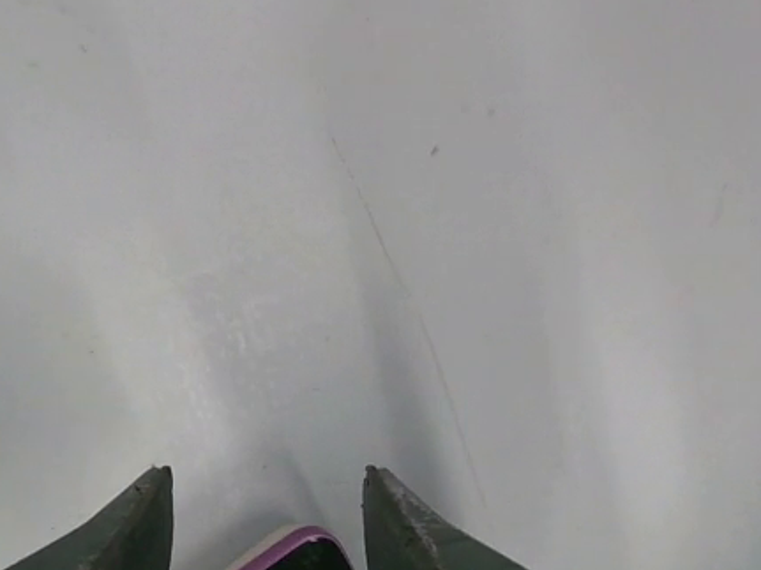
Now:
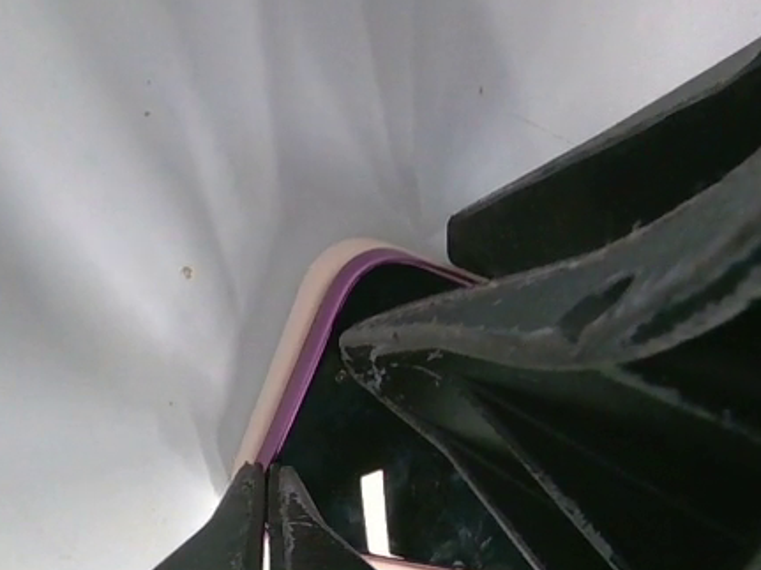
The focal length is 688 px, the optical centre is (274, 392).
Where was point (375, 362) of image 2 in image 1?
moved
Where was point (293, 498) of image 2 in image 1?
on the gripper
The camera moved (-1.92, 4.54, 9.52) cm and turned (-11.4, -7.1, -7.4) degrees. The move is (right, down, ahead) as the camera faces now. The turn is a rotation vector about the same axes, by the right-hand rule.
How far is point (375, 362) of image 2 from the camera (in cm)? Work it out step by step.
Match in image 1: it moved, so can't triangulate
Estimated depth ≈ 12.6 cm
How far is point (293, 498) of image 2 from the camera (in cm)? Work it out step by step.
Match in image 1: it moves with the camera, so can't triangulate
Estimated depth ≈ 12.0 cm
